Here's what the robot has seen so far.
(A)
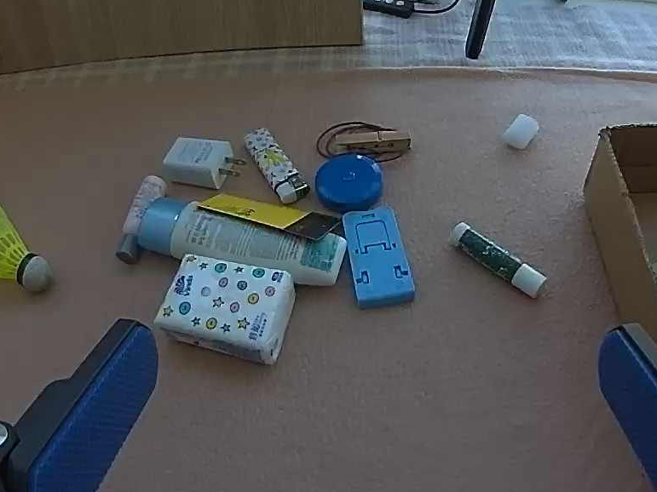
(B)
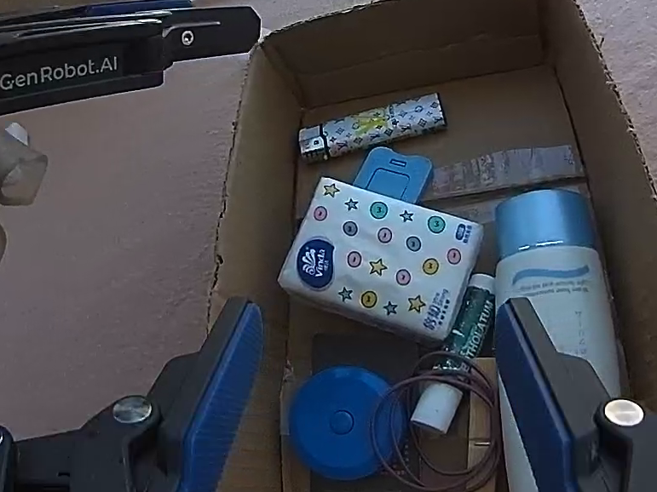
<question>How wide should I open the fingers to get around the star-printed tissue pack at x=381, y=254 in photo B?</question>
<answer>0.074 metres or so.</answer>
